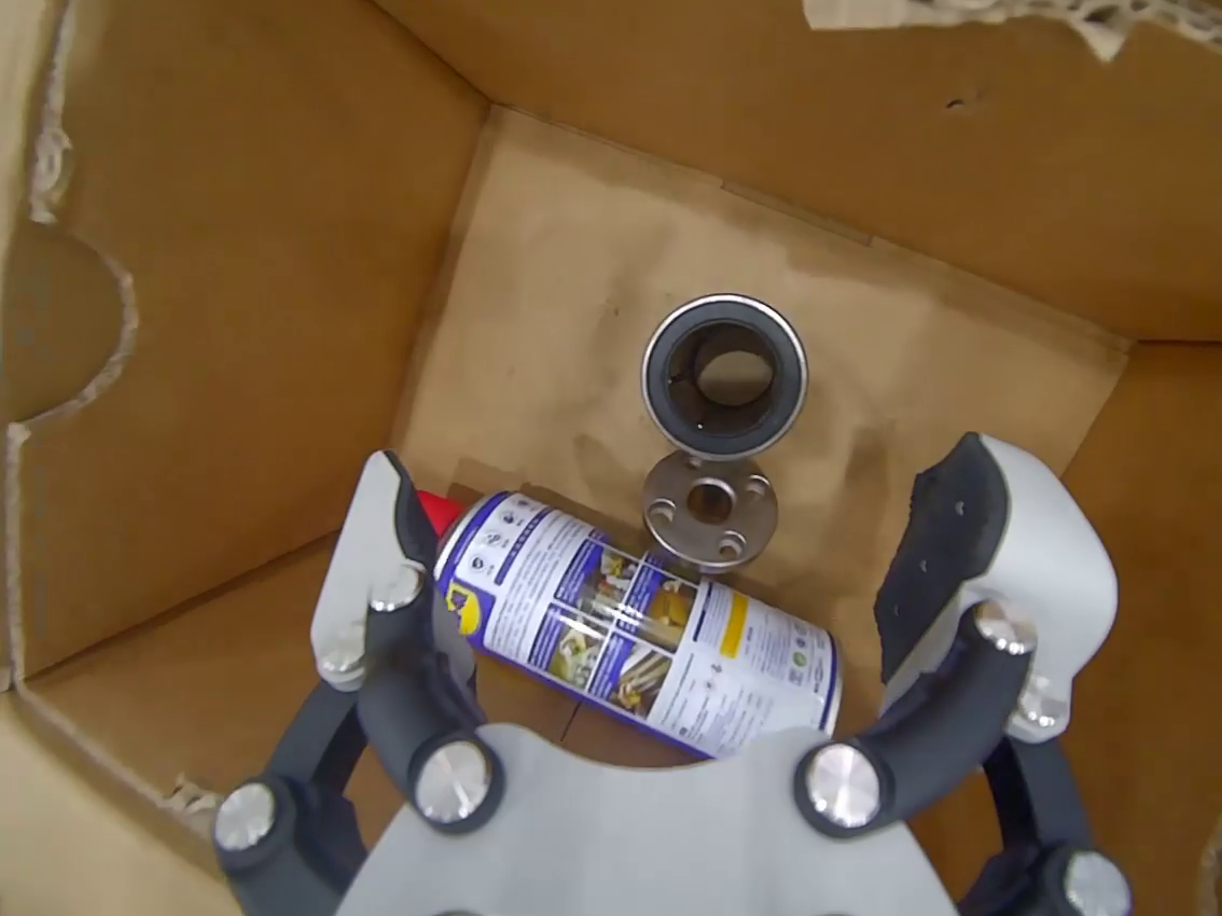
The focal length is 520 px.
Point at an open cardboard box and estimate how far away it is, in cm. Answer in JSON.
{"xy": [218, 310], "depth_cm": 14.9}
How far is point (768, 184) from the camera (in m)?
0.19
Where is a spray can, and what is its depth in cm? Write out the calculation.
Pixel: (646, 632)
Endpoints: (604, 709), (669, 566)
Size in pixels = sqrt((669 - 604)^2 + (709 - 566)^2) = 157 px
Physical size: about 5.7 cm
Depth = focal length * physical size / size in pixels = 520 * 5.7 / 157 = 18.9 cm
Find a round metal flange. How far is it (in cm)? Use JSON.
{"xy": [711, 517], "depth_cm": 20.8}
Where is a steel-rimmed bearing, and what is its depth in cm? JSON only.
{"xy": [724, 372], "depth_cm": 21.2}
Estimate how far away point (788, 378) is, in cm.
15.5
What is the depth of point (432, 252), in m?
0.23
